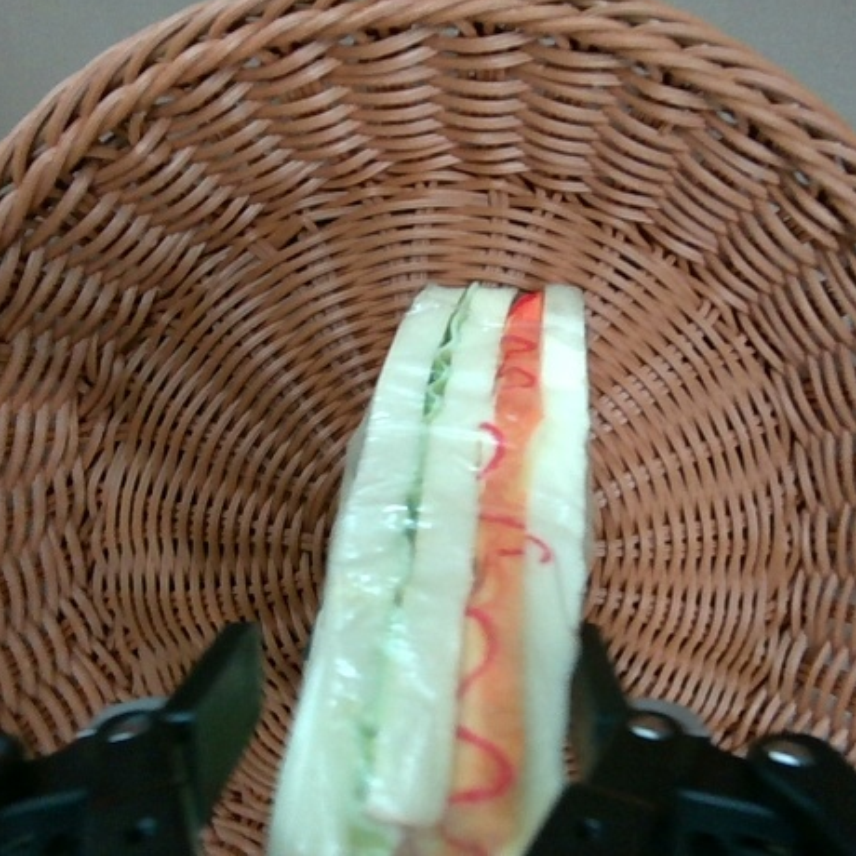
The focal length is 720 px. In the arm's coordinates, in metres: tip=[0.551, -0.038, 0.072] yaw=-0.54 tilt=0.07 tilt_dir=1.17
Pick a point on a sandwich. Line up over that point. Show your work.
Sandwich: pixel (412, 685)
Going straight down, the gripper lands at: (416, 650)
Offset right in the picture: about 0.003 m
Offset up in the picture: about 0.011 m, after correcting for the viewing angle (in raw pixels, the point is below the landing spot)
Picture right, in the arm's axes = (cos(yaw), sin(yaw)) = (cos(-0.54), sin(-0.54)) = (0.858, -0.514)
Picture up, in the arm's axes = (-sin(yaw), cos(yaw)) = (0.514, 0.858)
Move = offset right * picture right + offset up * picture up = 0.003 * (0.858, -0.514) + 0.011 * (0.514, 0.858) = (0.008, 0.008) m
New position = tip + move = (0.551, -0.038) + (0.008, 0.008) = (0.559, -0.030) m
Distance to move = sqrt(0.008^2 + 0.008^2) = 0.011 m
Lined up already (within 0.02 m)? 0.011 < 0.02, so yes
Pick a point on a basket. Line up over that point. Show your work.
Basket: pixel (149, 337)
Going straight down, the gripper lands at: (416, 650)
Offset right in the picture: about -0.085 m
Offset up in the picture: about 0.072 m
Picture right, in the arm's axes = (cos(yaw), sin(yaw)) = (cos(-0.54), sin(-0.54)) = (0.858, -0.514)
Picture up, in the arm's axes = (-sin(yaw), cos(yaw)) = (0.514, 0.858)
Move = offset right * picture right + offset up * picture up = -0.085 * (0.858, -0.514) + 0.072 * (0.514, 0.858) = (-0.036, 0.105) m
New position = tip + move = (0.551, -0.038) + (-0.036, 0.105) = (0.515, 0.067) m
Distance to move = sqrt((-0.036)^2 + 0.105^2) = 0.111 m
Lined up already (within 0.02 m)? 0.111 >= 0.02, so no
